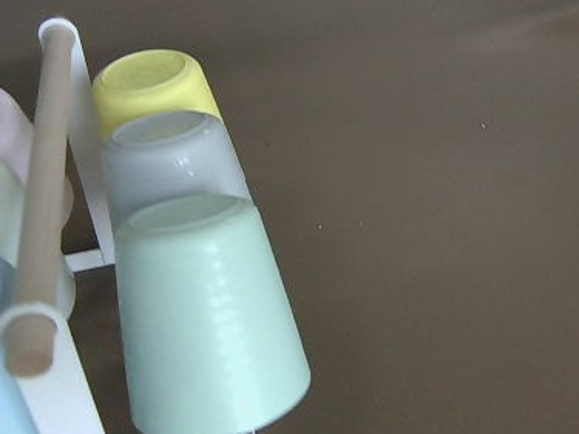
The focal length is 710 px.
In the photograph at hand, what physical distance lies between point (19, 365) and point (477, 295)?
30.6cm

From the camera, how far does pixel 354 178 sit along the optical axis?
1.868 ft

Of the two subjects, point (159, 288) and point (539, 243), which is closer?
point (159, 288)

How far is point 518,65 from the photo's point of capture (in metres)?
0.70

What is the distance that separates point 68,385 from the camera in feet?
0.82

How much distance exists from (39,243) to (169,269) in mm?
45

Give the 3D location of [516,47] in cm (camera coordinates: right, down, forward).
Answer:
(24.0, -18.0, 73.1)

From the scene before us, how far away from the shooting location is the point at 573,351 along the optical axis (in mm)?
417

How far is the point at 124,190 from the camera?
0.33 metres

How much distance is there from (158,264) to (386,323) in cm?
21.5

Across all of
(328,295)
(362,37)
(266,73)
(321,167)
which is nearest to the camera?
(328,295)

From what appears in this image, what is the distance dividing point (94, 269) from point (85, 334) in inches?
2.30

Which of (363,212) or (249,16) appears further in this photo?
(249,16)

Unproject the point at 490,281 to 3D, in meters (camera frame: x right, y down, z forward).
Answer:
(0.134, 0.044, 0.467)

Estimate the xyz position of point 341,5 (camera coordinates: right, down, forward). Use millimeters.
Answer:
(62, -253, 842)

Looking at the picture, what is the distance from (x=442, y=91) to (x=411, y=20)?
167 mm

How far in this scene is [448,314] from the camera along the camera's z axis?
448 millimetres

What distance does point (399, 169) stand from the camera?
575 mm

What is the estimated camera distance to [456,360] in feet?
1.38

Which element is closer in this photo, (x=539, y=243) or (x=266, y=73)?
(x=539, y=243)

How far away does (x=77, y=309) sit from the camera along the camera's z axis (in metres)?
0.48

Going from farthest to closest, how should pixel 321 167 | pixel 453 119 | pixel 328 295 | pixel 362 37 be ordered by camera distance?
pixel 362 37 → pixel 453 119 → pixel 321 167 → pixel 328 295

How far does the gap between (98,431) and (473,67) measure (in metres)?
0.55
